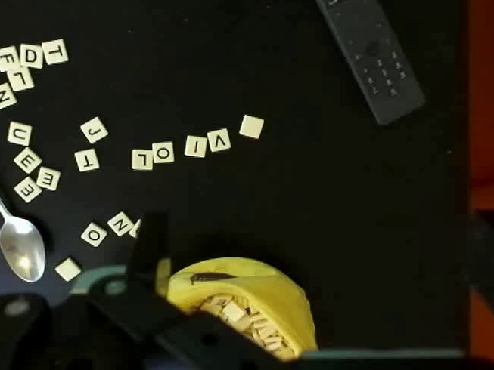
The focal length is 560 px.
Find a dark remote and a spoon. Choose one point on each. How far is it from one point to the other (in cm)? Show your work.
Dark remote: at (360, 23), depth: about 46.3 cm
Spoon: at (22, 246), depth: about 53.0 cm
Difference across the image: about 36.3 cm
Depth difference = 53.0 - 46.3 = 6.7 cm
Total distance = sqrt(difference across the image^2 + depth difference^2) = sqrt(36.3^2 + 6.7^2) = 36.9 cm
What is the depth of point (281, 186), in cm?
53.1
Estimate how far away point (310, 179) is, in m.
0.529
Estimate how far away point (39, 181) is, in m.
0.520
